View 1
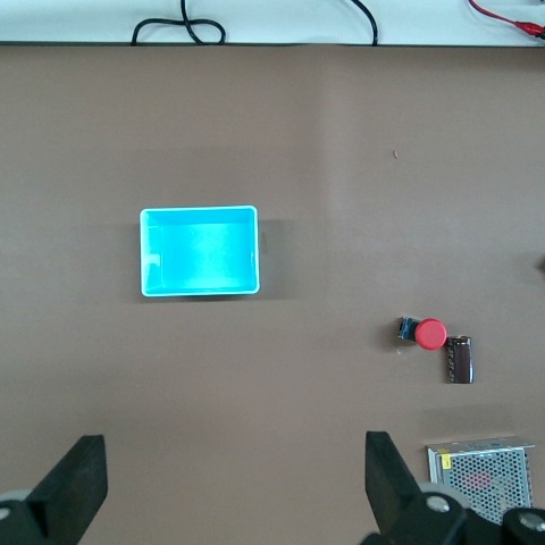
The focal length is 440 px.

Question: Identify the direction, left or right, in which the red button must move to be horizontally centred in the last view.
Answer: Left.

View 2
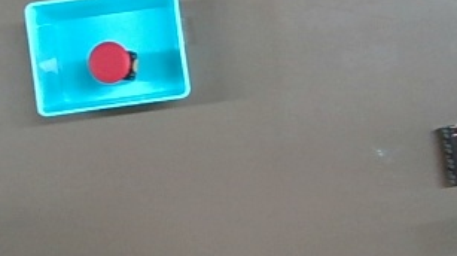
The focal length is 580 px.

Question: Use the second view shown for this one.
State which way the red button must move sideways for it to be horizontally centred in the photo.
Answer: Right.

